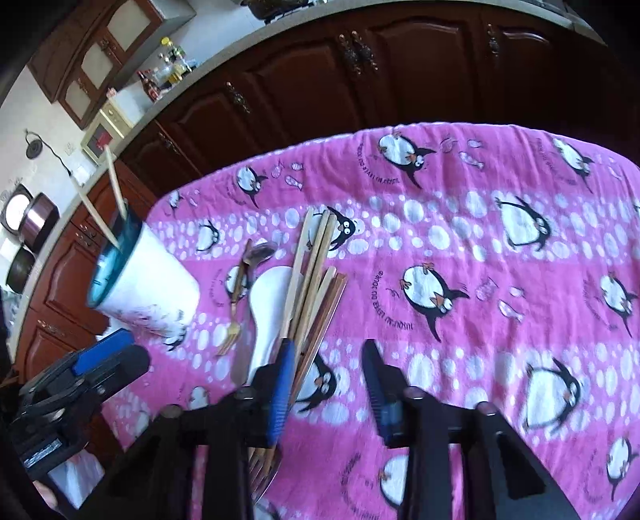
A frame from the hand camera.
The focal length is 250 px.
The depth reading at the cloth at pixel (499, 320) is 14.1 centimetres.
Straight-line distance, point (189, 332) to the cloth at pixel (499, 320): 30.5 centimetres.
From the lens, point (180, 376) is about 22.8 centimetres away.
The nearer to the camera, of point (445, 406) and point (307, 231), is point (445, 406).
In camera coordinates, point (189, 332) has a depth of 25.5 centimetres.
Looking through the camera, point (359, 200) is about 23.7 centimetres away.
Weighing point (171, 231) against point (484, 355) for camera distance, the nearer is point (484, 355).
